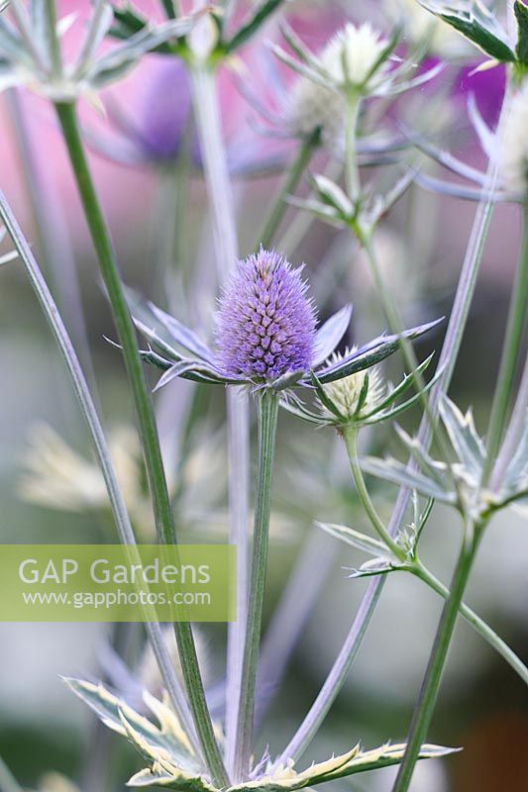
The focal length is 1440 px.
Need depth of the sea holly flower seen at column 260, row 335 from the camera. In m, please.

Its depth is about 0.214 metres.

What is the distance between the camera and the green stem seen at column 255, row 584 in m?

0.210 metres or so.

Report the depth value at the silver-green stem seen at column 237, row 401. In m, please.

Roughly 0.241 metres from the viewpoint.

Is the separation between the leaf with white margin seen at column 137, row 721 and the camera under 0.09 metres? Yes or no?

No.

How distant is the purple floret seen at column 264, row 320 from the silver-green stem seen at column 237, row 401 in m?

Estimated: 0.029 metres.

